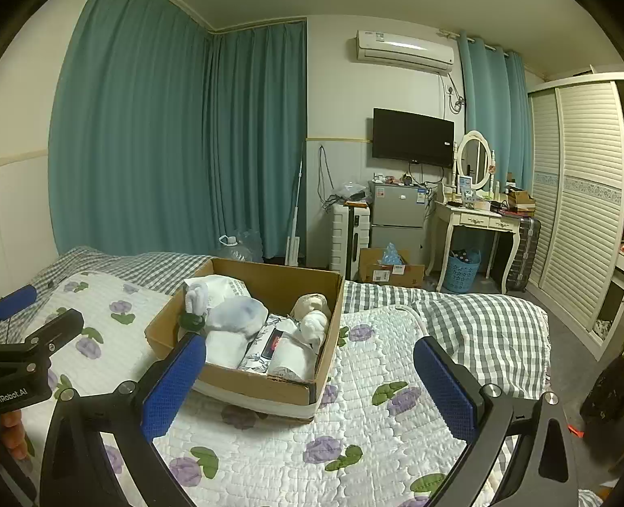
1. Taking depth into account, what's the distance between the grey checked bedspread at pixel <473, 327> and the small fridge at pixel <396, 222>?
155 centimeters
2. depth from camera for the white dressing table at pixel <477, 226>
161 centimeters
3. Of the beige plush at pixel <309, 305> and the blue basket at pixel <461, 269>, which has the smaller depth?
The beige plush
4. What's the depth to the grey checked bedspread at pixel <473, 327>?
29 centimeters
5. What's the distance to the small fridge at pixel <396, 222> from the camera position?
175 centimeters
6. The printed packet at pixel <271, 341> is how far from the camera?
29 centimeters
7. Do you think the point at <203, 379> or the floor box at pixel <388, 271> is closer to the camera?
The point at <203, 379>
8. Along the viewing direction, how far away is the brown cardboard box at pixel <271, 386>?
22 centimeters
